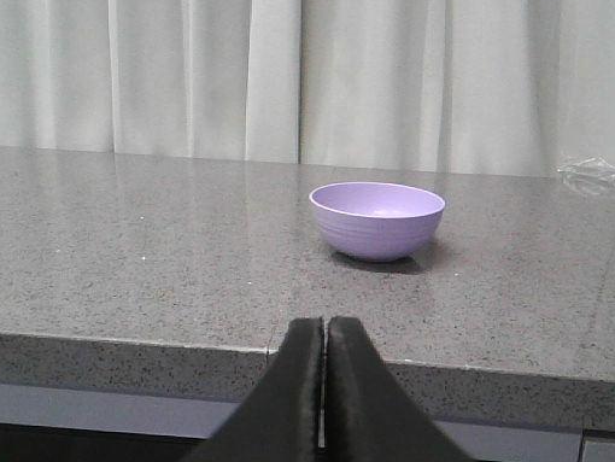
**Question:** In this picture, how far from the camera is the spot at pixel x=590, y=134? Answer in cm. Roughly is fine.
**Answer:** 98 cm

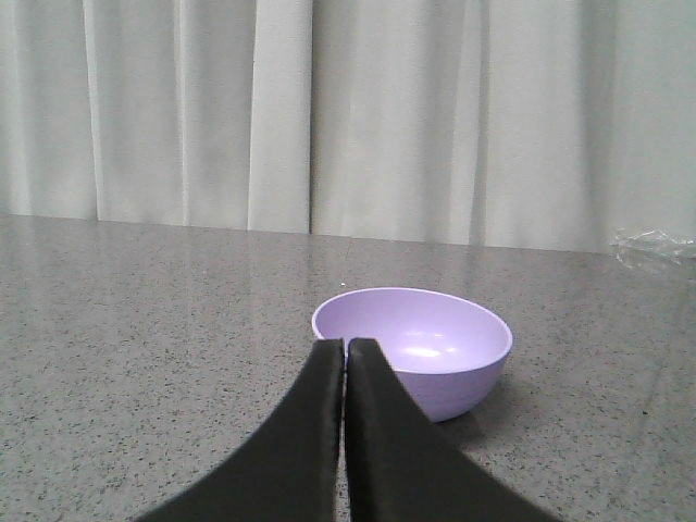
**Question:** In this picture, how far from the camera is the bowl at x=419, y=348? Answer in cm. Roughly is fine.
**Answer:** 41 cm

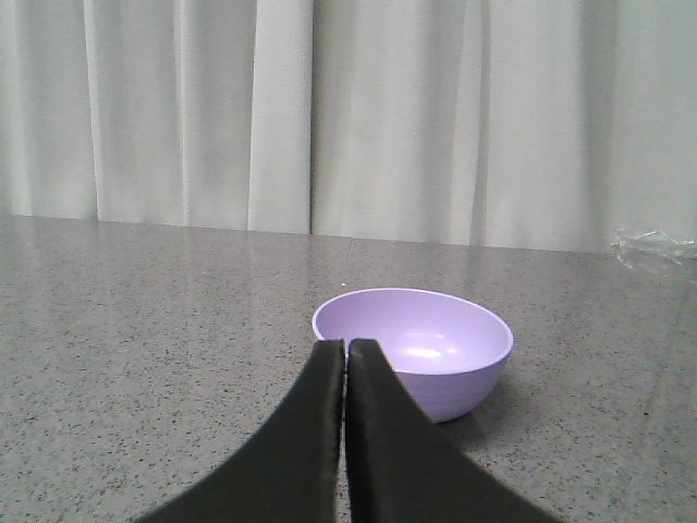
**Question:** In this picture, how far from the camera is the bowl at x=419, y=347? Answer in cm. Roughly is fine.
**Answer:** 42 cm

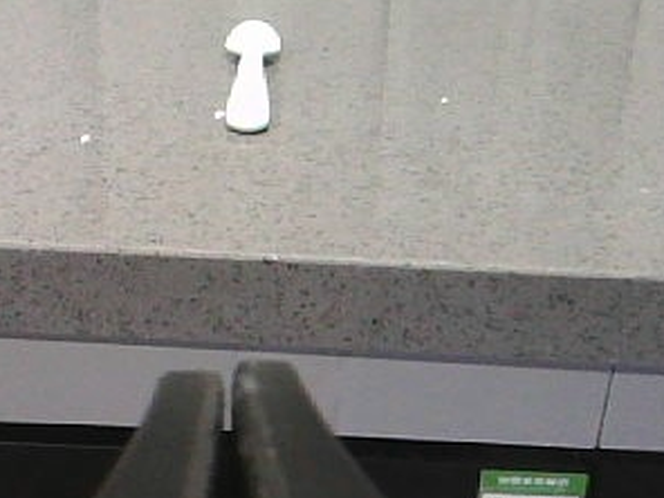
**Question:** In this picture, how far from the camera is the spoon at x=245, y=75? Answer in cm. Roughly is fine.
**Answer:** 59 cm

